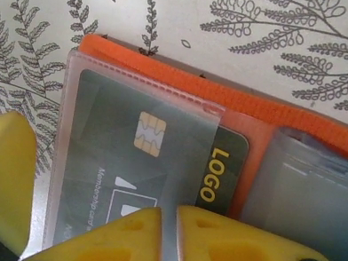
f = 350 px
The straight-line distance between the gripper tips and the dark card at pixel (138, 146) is 23 mm.
